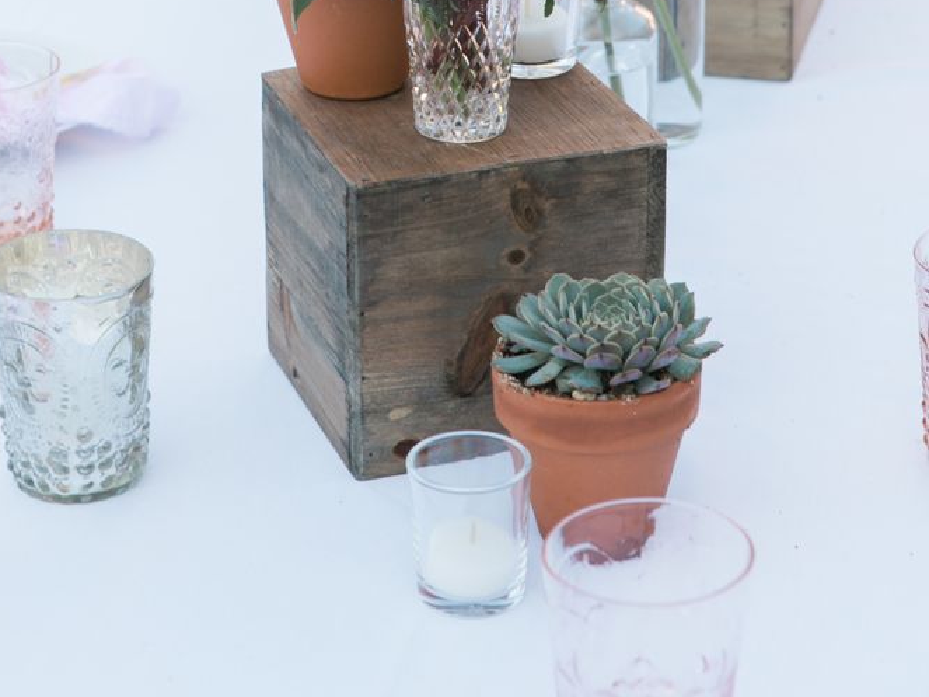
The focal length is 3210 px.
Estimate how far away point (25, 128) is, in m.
1.585
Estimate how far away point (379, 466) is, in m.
1.428
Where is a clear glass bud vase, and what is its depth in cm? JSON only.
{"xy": [676, 23], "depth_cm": 175.8}
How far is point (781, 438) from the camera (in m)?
1.452
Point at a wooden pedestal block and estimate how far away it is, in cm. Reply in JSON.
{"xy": [436, 247], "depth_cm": 141.1}
